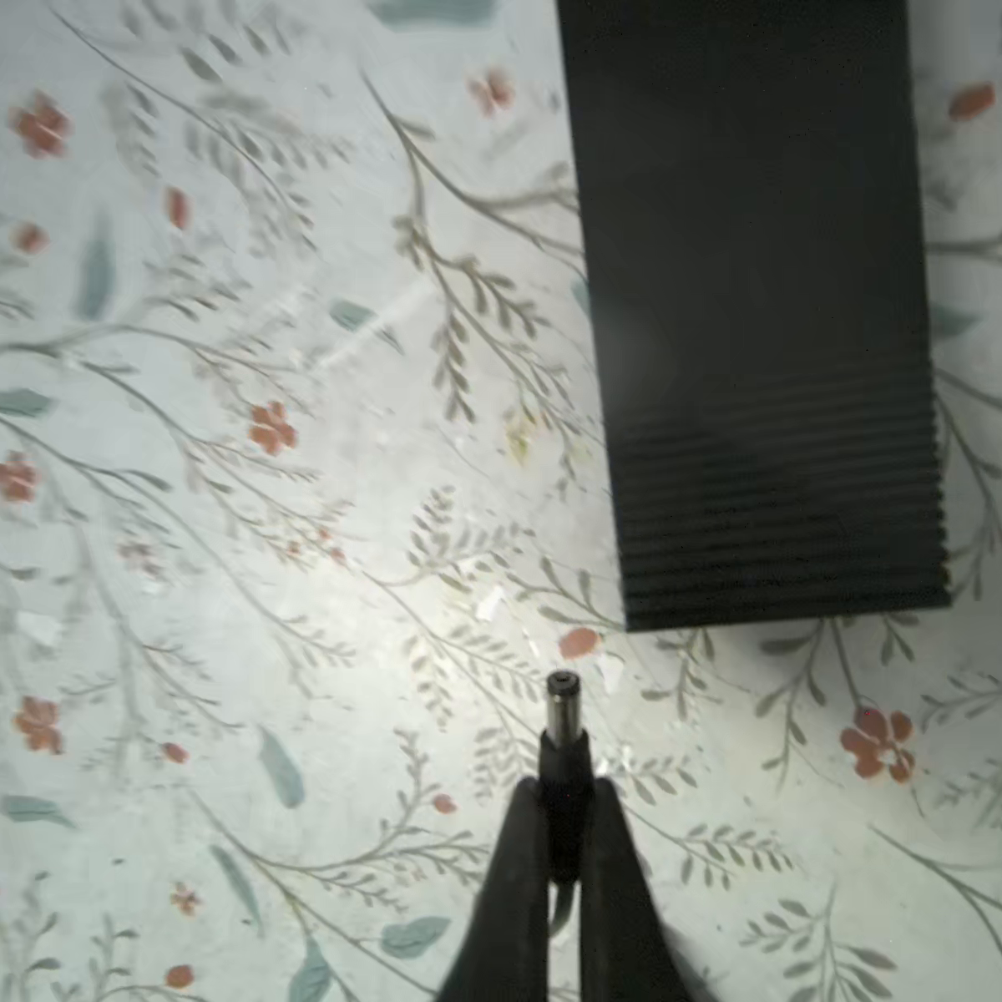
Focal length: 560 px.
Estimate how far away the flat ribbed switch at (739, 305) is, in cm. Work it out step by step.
Physical size: about 6.5 cm
Edge pixels: (591, 316), (927, 292)
Size in pixels = sqrt((927 - 591)^2 + (316 - 292)^2) = 337 px
Distance = focal length * physical size / size in pixels = 560 * 6.5 / 337 = 10.8 cm
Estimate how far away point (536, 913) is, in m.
0.064
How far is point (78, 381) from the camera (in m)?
0.166
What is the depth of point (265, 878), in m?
0.172
